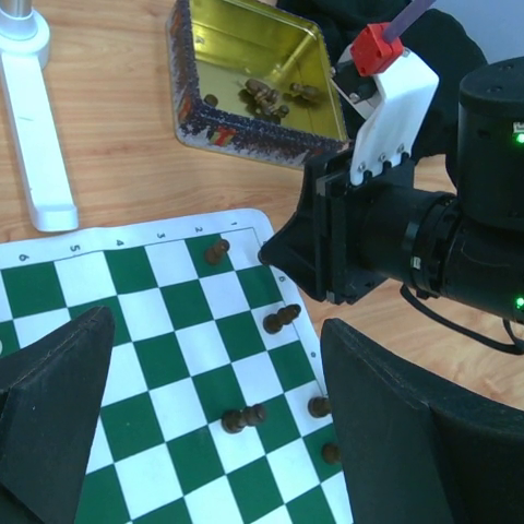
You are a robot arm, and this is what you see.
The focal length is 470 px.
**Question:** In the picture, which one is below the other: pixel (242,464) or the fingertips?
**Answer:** pixel (242,464)

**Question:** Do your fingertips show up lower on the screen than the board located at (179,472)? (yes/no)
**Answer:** no

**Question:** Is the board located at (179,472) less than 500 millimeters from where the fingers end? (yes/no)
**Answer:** yes

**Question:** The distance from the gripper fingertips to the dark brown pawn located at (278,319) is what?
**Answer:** about 246 millimeters

